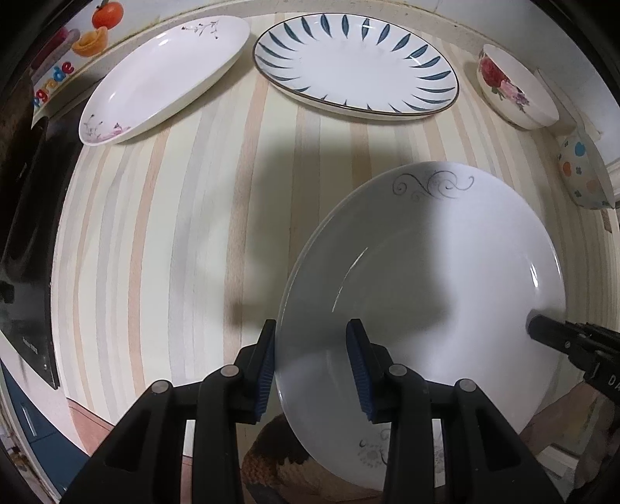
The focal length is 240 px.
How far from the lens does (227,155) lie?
6.50 inches

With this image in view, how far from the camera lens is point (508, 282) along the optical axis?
144 millimetres

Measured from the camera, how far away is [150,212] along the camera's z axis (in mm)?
159

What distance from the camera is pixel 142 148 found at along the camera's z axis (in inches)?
6.64

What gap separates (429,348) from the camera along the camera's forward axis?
0.468 ft

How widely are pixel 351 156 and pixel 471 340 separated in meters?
0.167

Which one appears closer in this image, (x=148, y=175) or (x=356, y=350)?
(x=356, y=350)

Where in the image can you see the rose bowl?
(515, 90)

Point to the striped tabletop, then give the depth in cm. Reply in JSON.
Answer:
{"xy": [174, 232], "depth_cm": 15.6}

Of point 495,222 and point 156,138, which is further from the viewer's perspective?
point 156,138

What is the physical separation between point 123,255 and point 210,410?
0.554 ft

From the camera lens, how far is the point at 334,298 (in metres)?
0.138

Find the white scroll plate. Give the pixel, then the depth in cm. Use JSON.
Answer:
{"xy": [445, 271], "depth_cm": 15.1}

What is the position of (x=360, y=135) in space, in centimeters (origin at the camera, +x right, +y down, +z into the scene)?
(3.9, -9.9, 16.8)

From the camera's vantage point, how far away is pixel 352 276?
0.143 metres

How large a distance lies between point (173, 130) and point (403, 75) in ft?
0.781

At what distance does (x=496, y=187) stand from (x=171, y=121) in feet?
0.937

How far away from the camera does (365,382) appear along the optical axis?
0.253 ft

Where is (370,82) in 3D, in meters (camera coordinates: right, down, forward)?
(0.057, -0.172, 0.178)

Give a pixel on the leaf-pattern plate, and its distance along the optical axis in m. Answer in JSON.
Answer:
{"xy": [357, 65], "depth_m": 0.181}

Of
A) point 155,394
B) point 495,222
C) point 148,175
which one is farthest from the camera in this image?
point 148,175
